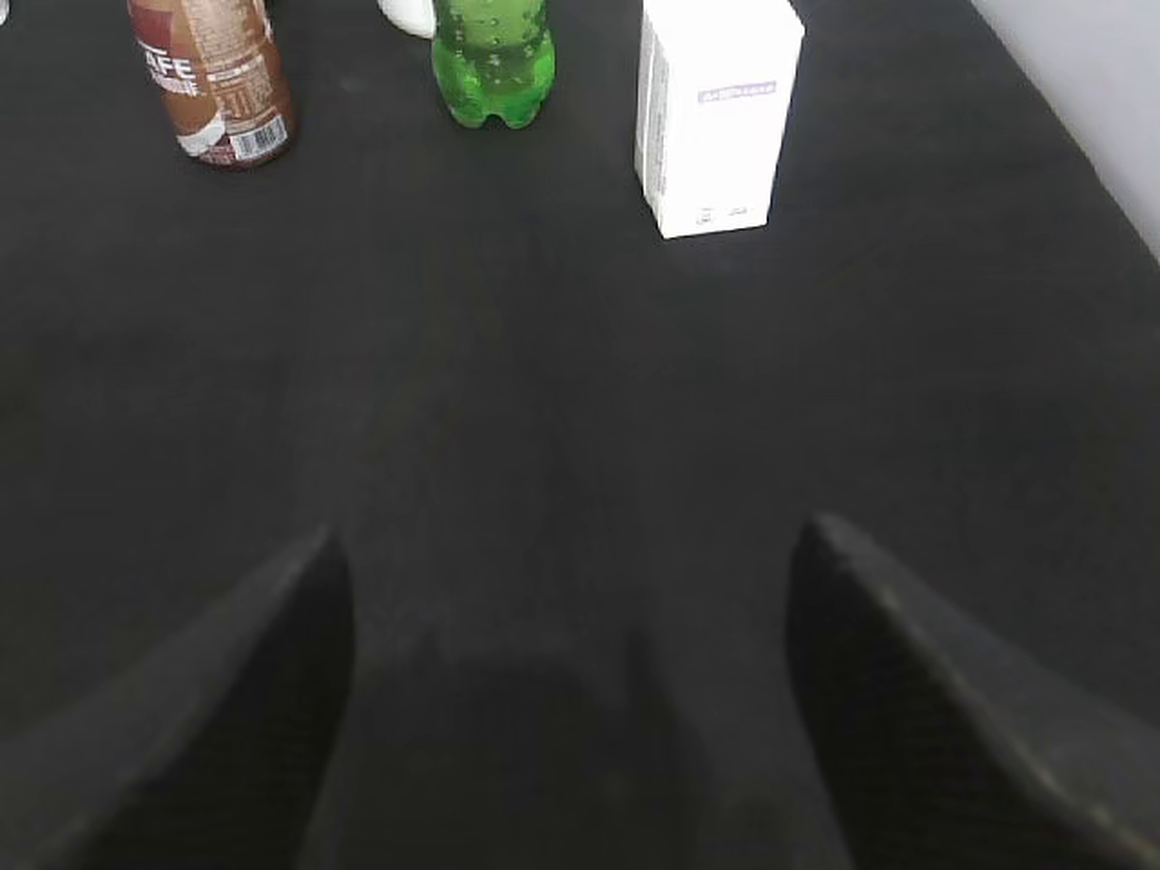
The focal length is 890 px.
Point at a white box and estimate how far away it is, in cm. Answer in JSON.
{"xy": [718, 62], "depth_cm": 32.1}
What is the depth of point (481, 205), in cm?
39.6
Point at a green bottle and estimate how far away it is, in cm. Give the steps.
Pixel: (493, 53)
Opposite edges: (434, 64), (553, 64)
Size in the image = 553 - 434 = 119 px
Physical size ≈ 5.6 cm
Distance from the camera = focal length × physical size / size in the image = 890 × 5.6 / 119 = 41.9 cm
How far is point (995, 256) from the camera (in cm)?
37.7
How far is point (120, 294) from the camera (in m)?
0.36
